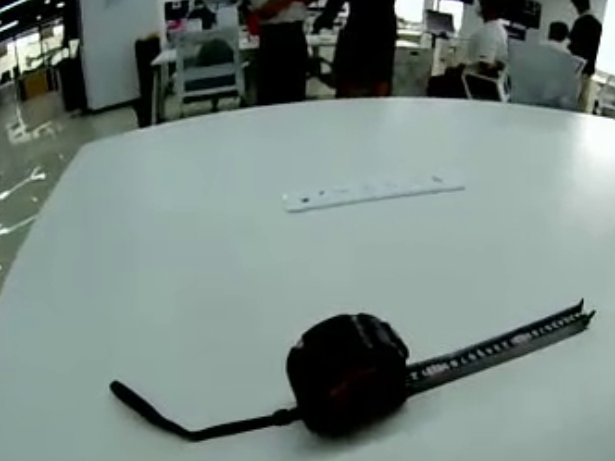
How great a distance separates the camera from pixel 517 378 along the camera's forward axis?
0.961 feet

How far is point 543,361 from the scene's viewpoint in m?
0.305

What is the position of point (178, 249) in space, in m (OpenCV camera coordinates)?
(-0.163, 0.019, 0.481)

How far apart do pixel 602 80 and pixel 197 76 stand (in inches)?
200.90

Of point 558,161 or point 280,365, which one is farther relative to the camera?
point 558,161

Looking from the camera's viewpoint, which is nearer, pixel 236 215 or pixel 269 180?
pixel 236 215

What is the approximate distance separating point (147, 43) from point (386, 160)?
4.748 m

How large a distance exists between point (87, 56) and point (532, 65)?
5.115 meters

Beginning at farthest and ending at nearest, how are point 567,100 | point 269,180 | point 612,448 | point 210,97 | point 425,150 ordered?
point 210,97 > point 567,100 > point 425,150 > point 269,180 > point 612,448

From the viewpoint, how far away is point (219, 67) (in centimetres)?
288.8

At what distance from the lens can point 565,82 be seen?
141.2 centimetres

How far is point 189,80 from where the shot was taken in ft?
9.465

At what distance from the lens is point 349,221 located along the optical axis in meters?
0.518

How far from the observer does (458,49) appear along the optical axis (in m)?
3.466

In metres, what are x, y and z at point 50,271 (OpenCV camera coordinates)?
(-0.357, 0.039, 0.459)

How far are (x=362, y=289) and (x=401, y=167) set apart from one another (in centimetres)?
33.2

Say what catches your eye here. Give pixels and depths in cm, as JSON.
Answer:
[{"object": "table", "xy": [313, 250], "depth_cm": 46.3}, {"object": "case", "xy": [351, 374], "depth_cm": 24.5}]

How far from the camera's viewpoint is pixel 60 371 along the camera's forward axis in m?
0.321
